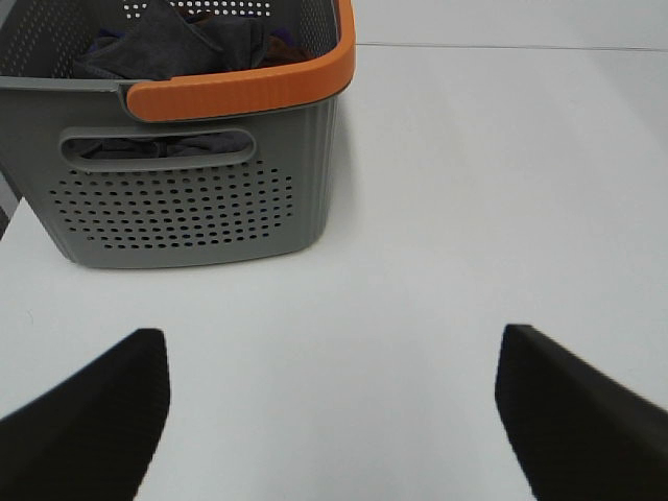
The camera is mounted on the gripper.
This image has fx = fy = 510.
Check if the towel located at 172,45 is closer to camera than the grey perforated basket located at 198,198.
No.
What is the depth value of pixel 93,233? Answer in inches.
15.6
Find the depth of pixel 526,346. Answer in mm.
105
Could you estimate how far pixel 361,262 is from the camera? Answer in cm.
45.5
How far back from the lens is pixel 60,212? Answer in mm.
378
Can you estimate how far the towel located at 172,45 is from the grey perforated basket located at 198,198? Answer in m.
0.184
